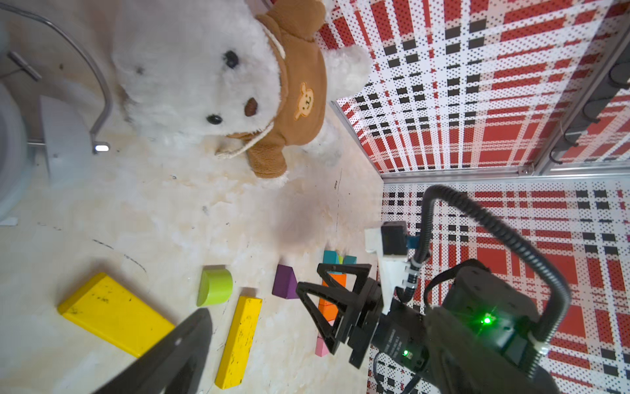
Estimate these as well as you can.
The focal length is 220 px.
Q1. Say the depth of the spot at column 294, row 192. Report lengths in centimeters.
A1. The camera is 37.4 centimeters from the spot at column 294, row 192.

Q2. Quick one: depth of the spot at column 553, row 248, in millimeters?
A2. It's about 607 millimeters away.

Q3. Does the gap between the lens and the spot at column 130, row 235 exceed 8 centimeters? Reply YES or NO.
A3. YES

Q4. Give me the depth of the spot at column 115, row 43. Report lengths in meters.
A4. 0.145 meters from the camera.

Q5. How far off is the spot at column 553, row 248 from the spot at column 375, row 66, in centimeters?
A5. About 67.1 centimeters, straight-line.

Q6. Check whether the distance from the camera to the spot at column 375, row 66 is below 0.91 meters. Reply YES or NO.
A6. YES

